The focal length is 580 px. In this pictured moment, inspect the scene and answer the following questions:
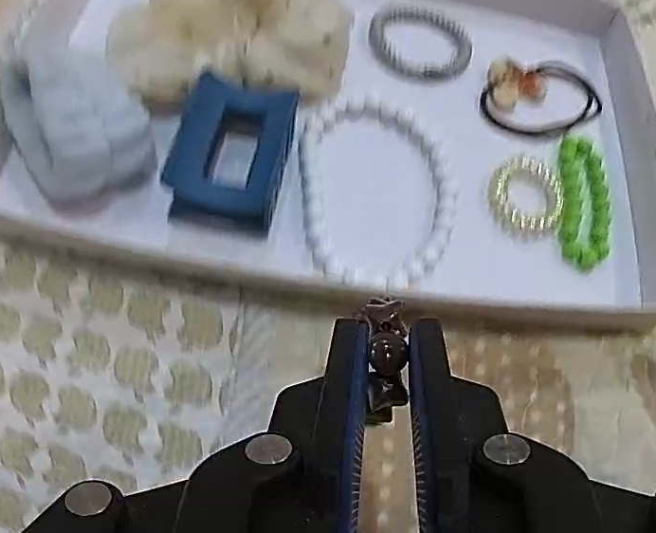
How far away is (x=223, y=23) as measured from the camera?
0.888 ft

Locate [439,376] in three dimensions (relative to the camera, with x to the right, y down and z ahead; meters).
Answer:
(0.020, 0.020, 0.102)

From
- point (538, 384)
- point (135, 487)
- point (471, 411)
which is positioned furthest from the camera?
point (538, 384)

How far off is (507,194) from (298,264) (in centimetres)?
11.1

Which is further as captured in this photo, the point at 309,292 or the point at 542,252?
the point at 542,252

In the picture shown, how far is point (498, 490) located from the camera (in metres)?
0.08

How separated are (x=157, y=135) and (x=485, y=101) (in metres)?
0.17

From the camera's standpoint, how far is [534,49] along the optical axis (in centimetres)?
32.7

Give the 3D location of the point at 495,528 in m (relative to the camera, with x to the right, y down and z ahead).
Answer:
(0.022, 0.037, 0.072)

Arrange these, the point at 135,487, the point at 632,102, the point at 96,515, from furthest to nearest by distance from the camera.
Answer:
the point at 632,102 > the point at 135,487 > the point at 96,515

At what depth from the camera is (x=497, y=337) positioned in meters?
0.26

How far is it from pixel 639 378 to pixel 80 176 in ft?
0.90

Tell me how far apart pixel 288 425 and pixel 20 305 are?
195 mm

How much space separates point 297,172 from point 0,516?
21.1 cm

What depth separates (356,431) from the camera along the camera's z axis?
0.09 m

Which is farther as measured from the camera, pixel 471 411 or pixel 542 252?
pixel 542 252

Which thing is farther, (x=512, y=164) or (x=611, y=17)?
(x=611, y=17)

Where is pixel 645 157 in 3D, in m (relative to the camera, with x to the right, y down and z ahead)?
(0.174, -0.056, 0.283)

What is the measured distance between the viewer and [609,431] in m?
0.24

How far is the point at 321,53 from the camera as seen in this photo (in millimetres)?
274

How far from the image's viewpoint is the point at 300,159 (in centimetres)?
27.5

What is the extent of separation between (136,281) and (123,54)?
112mm

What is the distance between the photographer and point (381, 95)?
0.980 feet
